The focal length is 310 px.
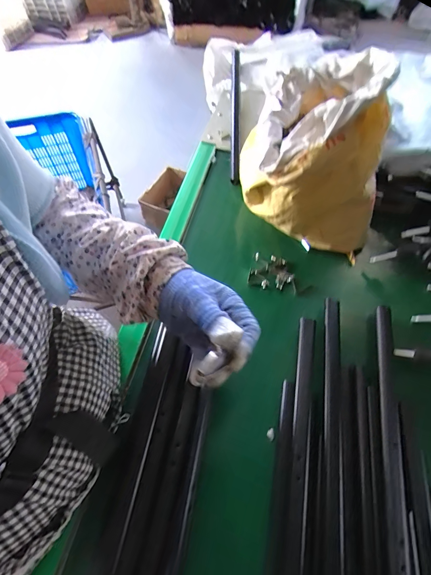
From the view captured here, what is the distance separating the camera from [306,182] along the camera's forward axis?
0.44m

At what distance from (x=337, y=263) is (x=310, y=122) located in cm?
27.0

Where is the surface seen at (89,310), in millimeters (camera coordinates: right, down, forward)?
(-203, 37, 502)

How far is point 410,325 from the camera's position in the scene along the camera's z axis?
0.49 m

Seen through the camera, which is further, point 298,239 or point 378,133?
point 298,239

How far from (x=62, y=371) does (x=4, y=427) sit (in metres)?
0.10

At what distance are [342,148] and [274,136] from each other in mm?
108

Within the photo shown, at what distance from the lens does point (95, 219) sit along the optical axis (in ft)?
1.18

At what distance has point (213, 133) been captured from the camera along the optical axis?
791 mm

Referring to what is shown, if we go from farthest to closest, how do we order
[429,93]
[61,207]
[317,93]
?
[429,93]
[317,93]
[61,207]

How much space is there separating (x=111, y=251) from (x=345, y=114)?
316 mm

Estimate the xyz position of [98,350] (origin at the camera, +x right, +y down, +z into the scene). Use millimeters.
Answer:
(-147, 79, 389)

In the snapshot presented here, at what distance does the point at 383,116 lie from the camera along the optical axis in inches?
15.75

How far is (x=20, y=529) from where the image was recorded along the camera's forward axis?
0.935 ft

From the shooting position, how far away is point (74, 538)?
38.0 centimetres

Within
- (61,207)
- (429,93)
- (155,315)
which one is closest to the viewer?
(155,315)

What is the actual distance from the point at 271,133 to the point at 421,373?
1.343 feet

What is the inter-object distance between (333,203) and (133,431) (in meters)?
0.45

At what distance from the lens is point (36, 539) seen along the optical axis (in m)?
0.30

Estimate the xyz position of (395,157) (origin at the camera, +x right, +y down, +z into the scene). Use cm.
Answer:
(32.7, -23.5, 56.6)

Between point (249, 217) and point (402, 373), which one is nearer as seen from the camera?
point (402, 373)

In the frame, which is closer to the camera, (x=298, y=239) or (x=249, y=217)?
(x=298, y=239)

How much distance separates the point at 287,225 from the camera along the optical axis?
54.5 cm
